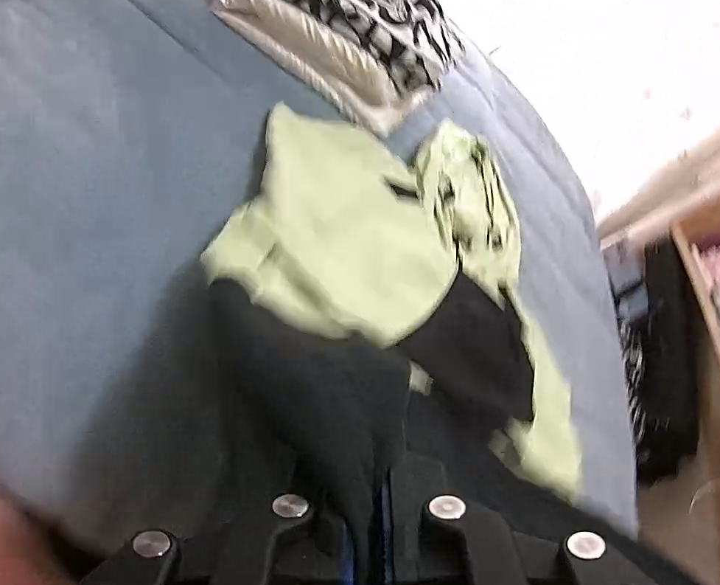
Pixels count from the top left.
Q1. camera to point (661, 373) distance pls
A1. It's 1.261 m away.

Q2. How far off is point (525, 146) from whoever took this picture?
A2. It's roughly 1.119 m from the lens.

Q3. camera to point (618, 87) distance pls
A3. Close to 1.381 m.

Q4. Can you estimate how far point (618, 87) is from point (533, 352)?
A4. 1.335 m

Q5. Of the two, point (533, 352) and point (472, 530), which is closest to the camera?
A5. It looks like point (472, 530) is nearer.

